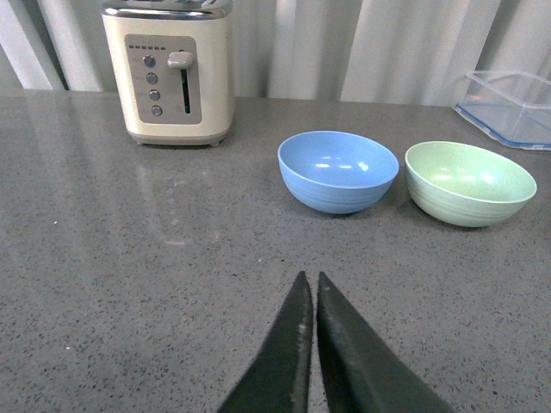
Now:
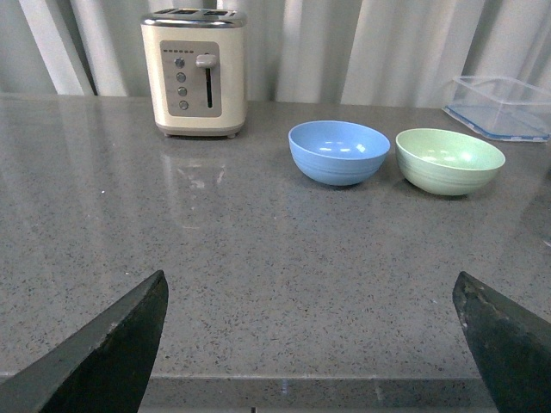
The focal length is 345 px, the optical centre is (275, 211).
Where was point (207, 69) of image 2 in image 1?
[183, 69]
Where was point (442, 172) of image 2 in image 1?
[462, 203]
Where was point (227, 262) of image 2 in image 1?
[196, 330]
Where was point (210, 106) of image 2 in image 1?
[188, 111]
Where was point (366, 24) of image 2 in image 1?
[370, 11]
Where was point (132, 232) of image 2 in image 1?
[82, 283]
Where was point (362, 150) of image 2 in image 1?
[365, 168]
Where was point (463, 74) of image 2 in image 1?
[477, 69]
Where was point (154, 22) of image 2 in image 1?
[117, 12]
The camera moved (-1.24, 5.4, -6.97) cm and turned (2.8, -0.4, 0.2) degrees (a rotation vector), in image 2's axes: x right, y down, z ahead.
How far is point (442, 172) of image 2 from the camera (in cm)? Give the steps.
In image 1: (462, 203)
Lens distortion: small
Corrected for the turn = (462, 203) rotated by (-2.8, 0.4, -0.2) degrees = (465, 219)
Disparity in y = 219 - 172 = 47 px
Pixels from centre = 219 - 211 = 8 px
Depth = (focal length × move down - pixels from centre × move ahead) / disparity = (345 × 5.4 - 8 × (-6.97)) / 47 = (1863 - (-55.76)) / 47 = 1918.76 / 47 = 40.8 cm
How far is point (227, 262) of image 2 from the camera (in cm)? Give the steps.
In image 1: (196, 330)
Lens distortion: small
Corrected for the turn = (196, 330) rotated by (-2.8, 0.4, -0.2) degrees = (198, 349)
Disparity in y = 349 - 262 = 87 px
Pixels from centre = 349 - 211 = 138 px
Depth = (focal length × move down - pixels from centre × move ahead) / disparity = (345 × 5.4 - 138 × (-6.97)) / 87 = (1863 - (-961.86)) / 87 = 2824.86 / 87 = 32.5 cm
